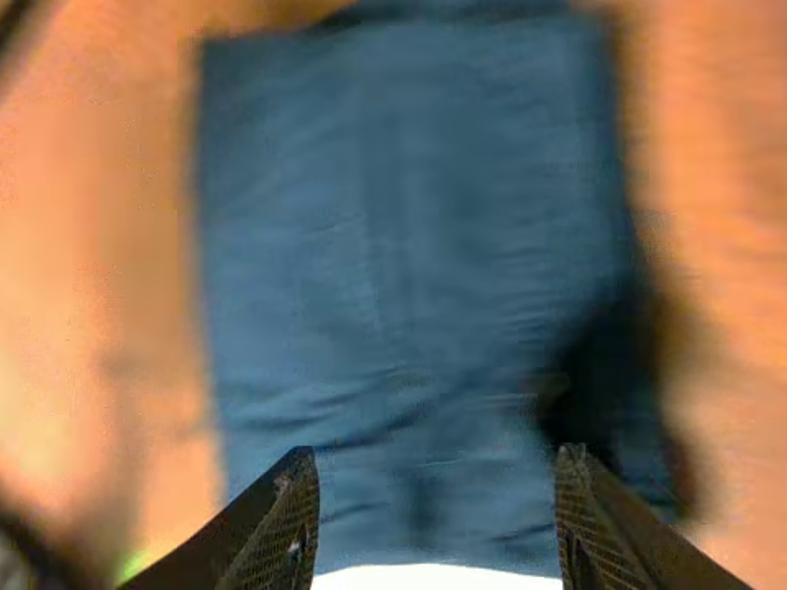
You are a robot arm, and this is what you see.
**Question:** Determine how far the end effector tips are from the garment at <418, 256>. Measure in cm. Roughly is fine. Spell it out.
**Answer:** nineteen centimetres

